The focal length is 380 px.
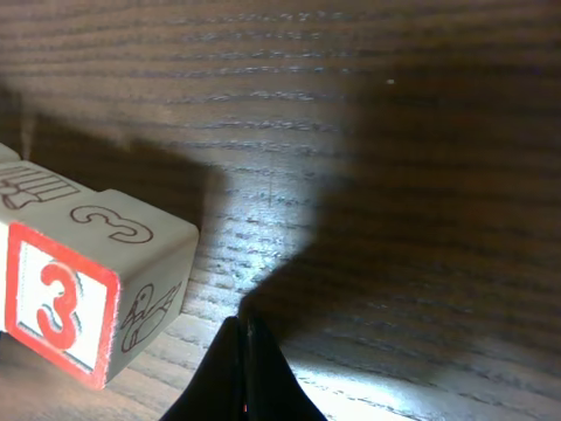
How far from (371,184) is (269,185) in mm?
21

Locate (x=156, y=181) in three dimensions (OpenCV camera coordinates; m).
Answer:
(-0.032, -0.007, 0.093)

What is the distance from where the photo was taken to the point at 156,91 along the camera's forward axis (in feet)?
0.284

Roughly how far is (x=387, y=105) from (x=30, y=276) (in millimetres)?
79

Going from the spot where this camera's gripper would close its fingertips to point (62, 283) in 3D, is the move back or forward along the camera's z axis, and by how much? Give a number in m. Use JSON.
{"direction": "back", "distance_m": 0.023}

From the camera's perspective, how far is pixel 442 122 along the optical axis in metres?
0.072

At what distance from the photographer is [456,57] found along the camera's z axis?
68 mm

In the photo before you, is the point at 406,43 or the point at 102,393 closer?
the point at 406,43

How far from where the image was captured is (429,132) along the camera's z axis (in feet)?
0.239

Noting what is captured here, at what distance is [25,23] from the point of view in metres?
0.093

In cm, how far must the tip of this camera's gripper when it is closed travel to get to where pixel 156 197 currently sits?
4.4

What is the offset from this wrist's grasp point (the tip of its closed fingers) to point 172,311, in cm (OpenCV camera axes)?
(-1.8, -0.8, 0.1)

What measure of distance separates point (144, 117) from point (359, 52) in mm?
51

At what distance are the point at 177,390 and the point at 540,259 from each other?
9.7 cm

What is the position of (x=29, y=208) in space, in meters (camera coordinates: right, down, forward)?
(-0.056, 0.000, 0.079)

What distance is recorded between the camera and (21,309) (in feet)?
0.251

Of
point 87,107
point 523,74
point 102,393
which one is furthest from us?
point 102,393

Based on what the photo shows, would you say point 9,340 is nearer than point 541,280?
No

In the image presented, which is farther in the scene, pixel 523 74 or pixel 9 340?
pixel 9 340

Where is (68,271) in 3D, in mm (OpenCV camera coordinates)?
(-41, 12, 70)

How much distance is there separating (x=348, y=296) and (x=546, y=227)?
0.126ft

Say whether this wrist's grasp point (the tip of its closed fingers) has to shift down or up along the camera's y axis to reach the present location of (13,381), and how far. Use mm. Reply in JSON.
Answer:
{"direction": "down", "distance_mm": 32}

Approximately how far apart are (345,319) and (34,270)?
2.67 inches

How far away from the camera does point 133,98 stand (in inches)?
3.49

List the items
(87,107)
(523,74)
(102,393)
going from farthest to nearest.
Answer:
1. (102,393)
2. (87,107)
3. (523,74)

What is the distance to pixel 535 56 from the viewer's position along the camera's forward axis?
0.065m

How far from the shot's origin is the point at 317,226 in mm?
84
